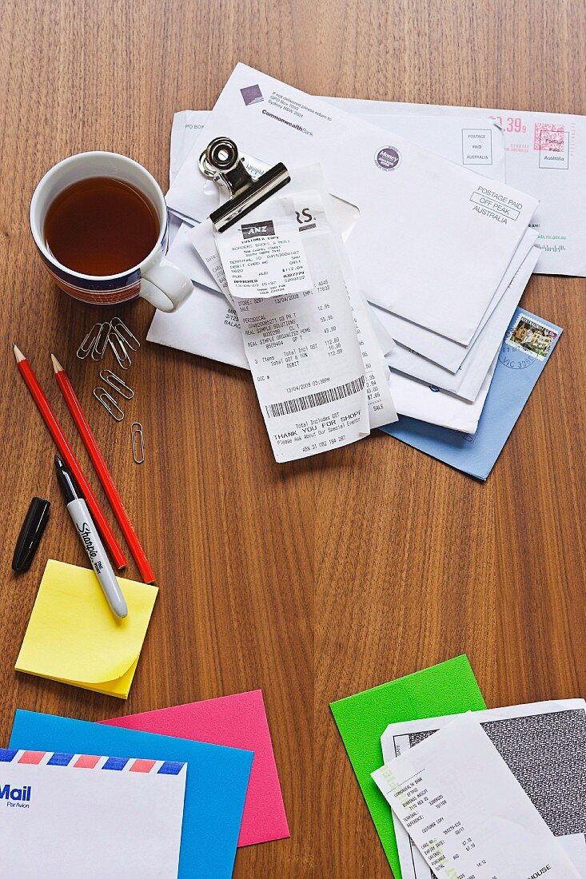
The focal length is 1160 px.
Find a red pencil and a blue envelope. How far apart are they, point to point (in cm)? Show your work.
Red pencil: pixel (102, 471), depth ≈ 79.7 cm
Blue envelope: pixel (497, 403), depth ≈ 82.9 cm
Gap across the image ≈ 28.2 cm
Depth gap = 82.9 − 79.7 = 3.2 cm
Straight-line distance = √(gap across the image² + depth gap²) = √(28.2² + 3.2²) = 28.4 cm
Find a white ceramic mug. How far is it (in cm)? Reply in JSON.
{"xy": [136, 276], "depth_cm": 75.8}
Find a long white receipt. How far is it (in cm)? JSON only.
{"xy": [298, 325], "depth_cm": 81.5}
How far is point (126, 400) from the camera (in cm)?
80.9
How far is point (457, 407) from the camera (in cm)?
82.1
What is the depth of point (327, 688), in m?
0.793
